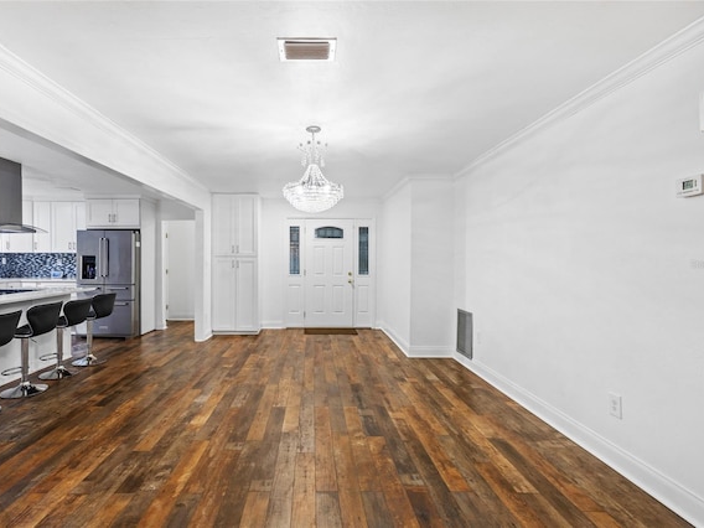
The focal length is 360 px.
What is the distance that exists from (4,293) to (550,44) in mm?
5534

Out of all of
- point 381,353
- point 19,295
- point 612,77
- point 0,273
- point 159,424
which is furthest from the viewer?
point 0,273

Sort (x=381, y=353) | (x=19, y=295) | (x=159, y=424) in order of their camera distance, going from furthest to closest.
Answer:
1. (x=381, y=353)
2. (x=19, y=295)
3. (x=159, y=424)

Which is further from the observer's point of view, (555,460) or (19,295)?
(19,295)

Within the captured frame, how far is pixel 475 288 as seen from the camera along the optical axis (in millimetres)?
4473

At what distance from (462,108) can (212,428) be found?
314cm

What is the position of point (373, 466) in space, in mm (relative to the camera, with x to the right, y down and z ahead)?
(133, 1284, 2294)

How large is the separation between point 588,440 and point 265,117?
3395 mm

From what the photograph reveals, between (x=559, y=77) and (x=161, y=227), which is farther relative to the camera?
(x=161, y=227)

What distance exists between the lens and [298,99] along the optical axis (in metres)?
2.60

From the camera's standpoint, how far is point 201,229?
229 inches

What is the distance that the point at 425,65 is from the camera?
2.17 meters

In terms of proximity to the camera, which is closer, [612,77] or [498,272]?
[612,77]

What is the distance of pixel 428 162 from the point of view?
438cm

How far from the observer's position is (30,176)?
494cm

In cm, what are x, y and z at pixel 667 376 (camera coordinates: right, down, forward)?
(174, 62, 207)

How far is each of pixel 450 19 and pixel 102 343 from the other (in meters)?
6.23

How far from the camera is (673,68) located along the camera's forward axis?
204cm

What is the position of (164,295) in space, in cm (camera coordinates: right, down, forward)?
(-352, 59, 662)

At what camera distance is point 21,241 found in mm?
6204

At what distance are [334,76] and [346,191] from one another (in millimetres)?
3979

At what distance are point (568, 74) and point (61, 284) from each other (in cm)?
764

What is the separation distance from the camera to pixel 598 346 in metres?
2.55
